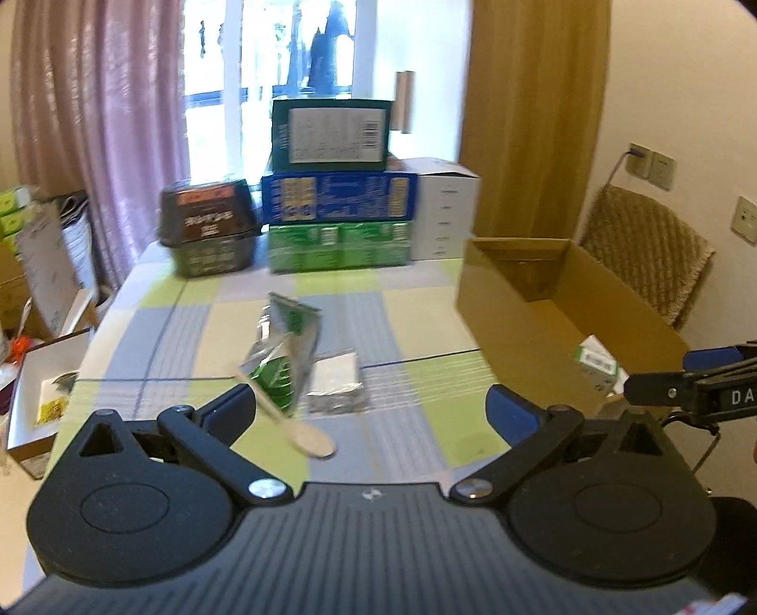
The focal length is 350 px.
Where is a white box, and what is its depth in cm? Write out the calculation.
Pixel: (445, 213)
Endpoints: (440, 159), (447, 259)
Size in pixels = √((447 − 440)² + (259 − 159)²) = 100 px
Actual size ≈ 20.4 cm
Depth = focal length × actual size / size in pixels = 350 × 20.4 / 100 = 71.4 cm
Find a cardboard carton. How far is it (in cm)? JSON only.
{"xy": [497, 303], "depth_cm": 43.0}
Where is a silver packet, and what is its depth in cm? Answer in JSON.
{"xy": [336, 383], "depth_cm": 38.9}
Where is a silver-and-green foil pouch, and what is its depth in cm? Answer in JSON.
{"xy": [284, 350], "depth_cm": 41.3}
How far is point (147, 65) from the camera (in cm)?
98.4
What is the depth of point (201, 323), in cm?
50.1
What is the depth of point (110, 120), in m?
1.047
